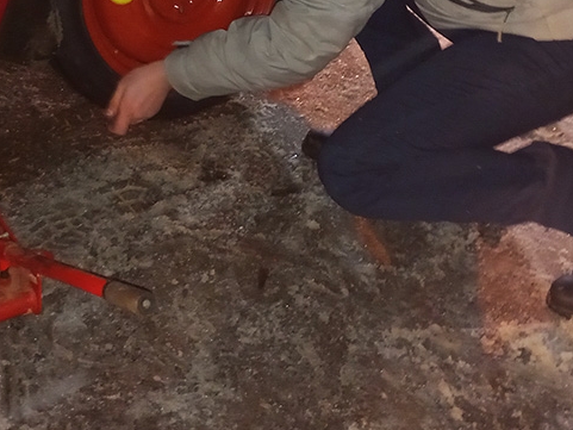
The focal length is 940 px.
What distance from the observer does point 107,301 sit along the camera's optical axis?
6.76 feet

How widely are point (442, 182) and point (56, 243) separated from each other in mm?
919

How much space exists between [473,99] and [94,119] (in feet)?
3.72

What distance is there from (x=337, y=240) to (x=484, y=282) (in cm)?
37

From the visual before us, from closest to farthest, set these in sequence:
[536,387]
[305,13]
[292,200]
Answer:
1. [305,13]
2. [536,387]
3. [292,200]

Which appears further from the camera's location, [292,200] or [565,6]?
[292,200]

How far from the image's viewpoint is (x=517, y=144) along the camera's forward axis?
273 cm

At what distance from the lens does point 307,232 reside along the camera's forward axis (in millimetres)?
2374

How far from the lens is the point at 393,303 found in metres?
2.22

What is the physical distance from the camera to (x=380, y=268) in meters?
2.30

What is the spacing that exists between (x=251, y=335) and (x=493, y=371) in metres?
0.53

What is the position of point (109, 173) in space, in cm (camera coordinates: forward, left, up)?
(247, 47, 11)

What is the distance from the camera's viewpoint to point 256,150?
261 centimetres

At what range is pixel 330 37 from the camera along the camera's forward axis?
70.6 inches

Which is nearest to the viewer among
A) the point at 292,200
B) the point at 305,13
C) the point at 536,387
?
the point at 305,13

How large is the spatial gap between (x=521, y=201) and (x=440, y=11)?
0.46m

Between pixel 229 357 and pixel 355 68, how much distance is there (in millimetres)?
1263

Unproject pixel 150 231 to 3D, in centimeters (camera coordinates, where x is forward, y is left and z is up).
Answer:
(232, 33, -4)

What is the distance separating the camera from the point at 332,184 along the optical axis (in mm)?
2126

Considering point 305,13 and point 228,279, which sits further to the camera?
point 228,279

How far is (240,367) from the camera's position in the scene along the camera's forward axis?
2031 millimetres

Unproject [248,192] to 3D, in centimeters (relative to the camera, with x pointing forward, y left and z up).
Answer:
(247, 10, 6)
